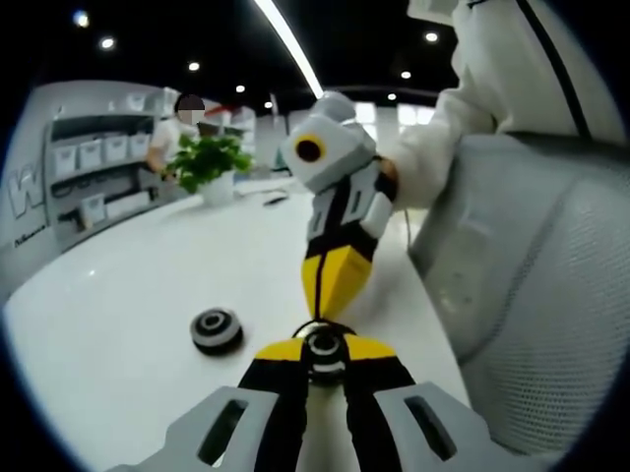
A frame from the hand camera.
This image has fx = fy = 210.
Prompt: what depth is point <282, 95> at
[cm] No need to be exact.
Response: 426 cm.

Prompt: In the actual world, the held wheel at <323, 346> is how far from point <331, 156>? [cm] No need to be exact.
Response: 15 cm.

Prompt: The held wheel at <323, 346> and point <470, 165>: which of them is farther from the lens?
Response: Point <470, 165>.

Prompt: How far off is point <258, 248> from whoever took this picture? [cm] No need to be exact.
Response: 32 cm.

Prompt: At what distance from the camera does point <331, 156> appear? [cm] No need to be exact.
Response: 17 cm.

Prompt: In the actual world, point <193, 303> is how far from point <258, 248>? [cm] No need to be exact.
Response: 15 cm.

